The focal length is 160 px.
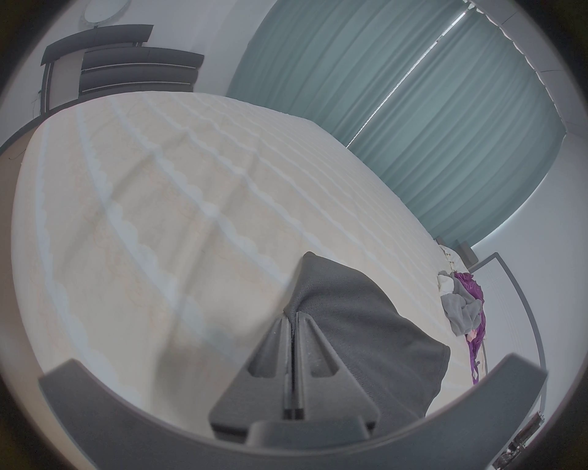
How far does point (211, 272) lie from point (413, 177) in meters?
1.665

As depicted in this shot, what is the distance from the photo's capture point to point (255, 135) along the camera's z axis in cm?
31.9

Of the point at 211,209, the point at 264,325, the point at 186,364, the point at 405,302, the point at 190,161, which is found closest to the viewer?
the point at 186,364

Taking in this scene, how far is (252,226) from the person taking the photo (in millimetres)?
169

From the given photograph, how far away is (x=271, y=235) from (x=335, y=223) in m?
0.134

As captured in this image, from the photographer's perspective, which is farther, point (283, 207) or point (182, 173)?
point (283, 207)

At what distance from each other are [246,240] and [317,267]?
7.5cm

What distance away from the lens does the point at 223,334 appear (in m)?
0.093

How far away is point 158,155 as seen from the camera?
0.146 meters

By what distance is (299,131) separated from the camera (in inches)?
23.26

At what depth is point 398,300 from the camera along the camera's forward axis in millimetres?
238

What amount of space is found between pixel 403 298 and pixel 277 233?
26.4 cm

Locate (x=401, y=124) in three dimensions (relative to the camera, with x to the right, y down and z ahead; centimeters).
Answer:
(91.1, -94.7, 100.5)

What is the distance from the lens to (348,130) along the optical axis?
48.71 inches

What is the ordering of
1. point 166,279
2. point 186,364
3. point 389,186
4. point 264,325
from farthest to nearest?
point 389,186
point 264,325
point 166,279
point 186,364

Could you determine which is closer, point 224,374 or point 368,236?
point 224,374

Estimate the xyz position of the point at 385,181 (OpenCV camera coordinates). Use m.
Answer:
(0.855, -0.505, 1.317)

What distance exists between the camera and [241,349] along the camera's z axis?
0.094m

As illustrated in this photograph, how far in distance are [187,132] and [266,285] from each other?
0.267m

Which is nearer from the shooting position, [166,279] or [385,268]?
[166,279]

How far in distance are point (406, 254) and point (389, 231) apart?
8.7 centimetres

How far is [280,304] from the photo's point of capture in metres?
0.133

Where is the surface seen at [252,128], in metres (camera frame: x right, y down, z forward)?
(-0.102, -0.268, 0.341)
